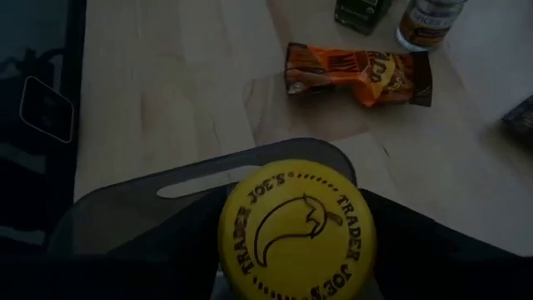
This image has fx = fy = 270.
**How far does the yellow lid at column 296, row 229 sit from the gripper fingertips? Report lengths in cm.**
3.4 cm.

